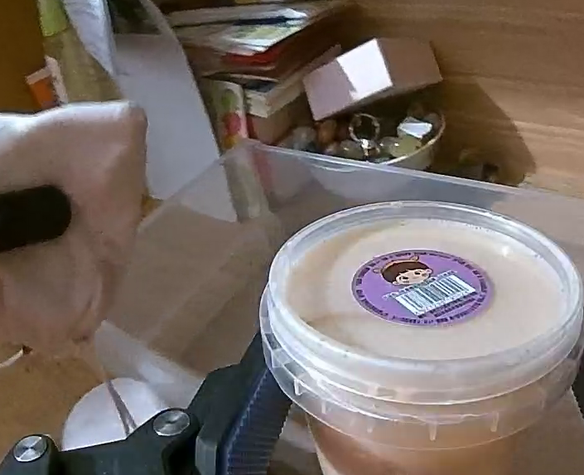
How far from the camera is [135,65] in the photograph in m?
0.379

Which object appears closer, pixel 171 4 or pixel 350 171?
pixel 350 171

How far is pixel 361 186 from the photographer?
295 millimetres

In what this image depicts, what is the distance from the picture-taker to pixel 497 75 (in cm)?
33.4

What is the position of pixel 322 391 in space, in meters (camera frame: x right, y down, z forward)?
(0.005, 0.028, 0.089)

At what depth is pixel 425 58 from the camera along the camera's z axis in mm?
345

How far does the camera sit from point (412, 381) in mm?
79

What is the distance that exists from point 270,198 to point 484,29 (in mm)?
192

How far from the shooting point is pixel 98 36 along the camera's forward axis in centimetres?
30.9

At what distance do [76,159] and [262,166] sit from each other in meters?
0.187

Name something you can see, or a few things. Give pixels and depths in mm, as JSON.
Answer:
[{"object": "lidded plastic tub", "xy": [427, 349], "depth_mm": 86}]

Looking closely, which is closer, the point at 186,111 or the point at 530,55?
the point at 530,55

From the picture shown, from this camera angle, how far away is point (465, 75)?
34.9 cm

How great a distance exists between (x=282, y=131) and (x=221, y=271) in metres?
0.113

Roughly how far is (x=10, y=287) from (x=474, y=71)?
327 millimetres

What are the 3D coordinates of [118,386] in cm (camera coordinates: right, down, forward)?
(-9.8, 8.0, 26.1)

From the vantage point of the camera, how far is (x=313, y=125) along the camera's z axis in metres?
0.377

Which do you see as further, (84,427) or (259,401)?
(84,427)
